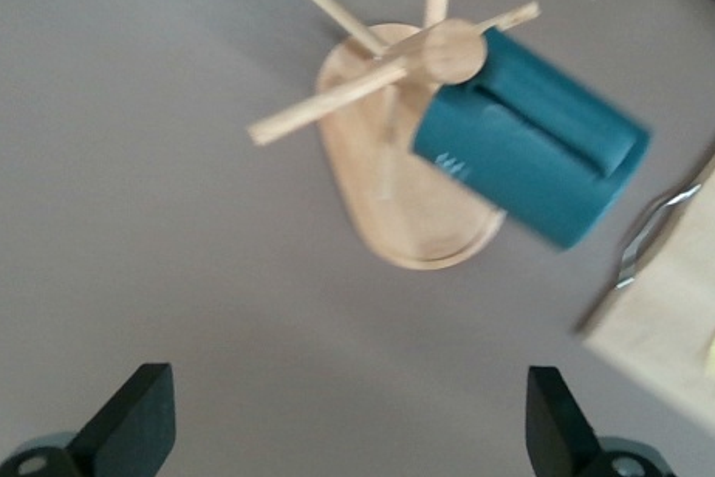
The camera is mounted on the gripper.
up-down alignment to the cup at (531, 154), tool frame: up: 0.062m
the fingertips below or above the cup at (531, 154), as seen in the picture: below
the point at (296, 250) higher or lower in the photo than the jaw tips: higher
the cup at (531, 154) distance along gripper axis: 0.111m
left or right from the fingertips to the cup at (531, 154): right
